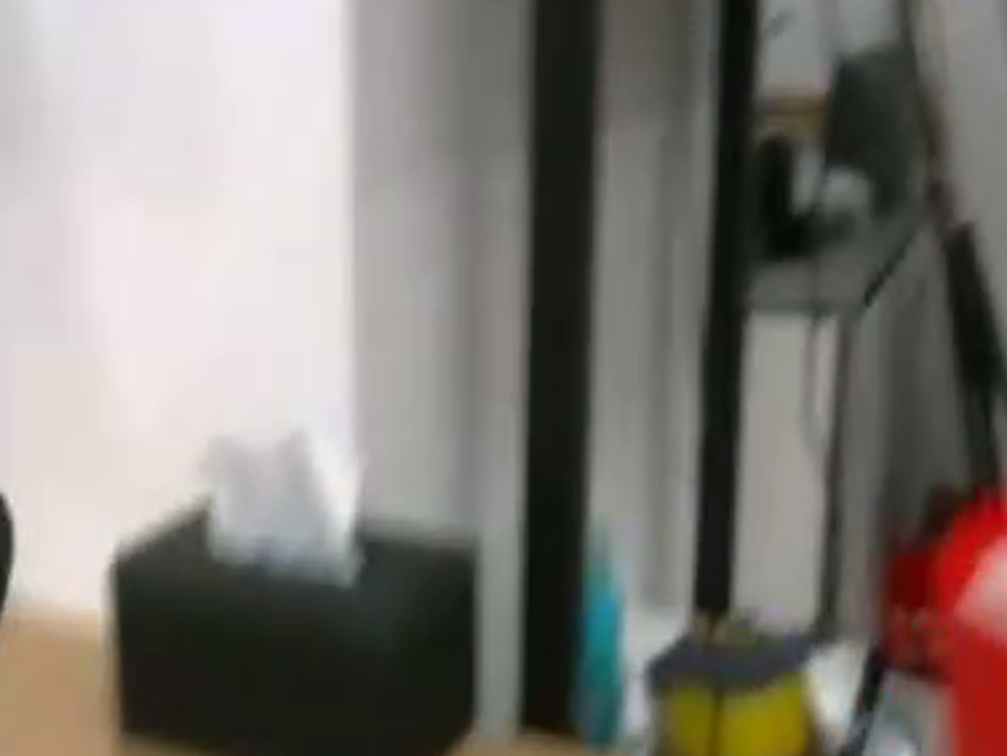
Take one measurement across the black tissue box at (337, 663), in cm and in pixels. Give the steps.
Real size ≈ 22.5 cm
Endpoints: (117, 643), (473, 676)
Size in pixels = √((473 − 117)² + (676 − 643)²) = 358 px
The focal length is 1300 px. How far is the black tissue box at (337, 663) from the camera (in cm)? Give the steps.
Distance from the camera = focal length × real size ÷ size in pixels = 1300 × 22.5 ÷ 358 = 81.7 cm
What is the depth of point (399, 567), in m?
0.808
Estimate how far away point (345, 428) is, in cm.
86.7
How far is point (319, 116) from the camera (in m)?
0.828
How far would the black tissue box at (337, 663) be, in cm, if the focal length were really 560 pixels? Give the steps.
Distance from the camera = focal length × real size ÷ size in pixels = 560 × 22.5 ÷ 358 = 35.2 cm
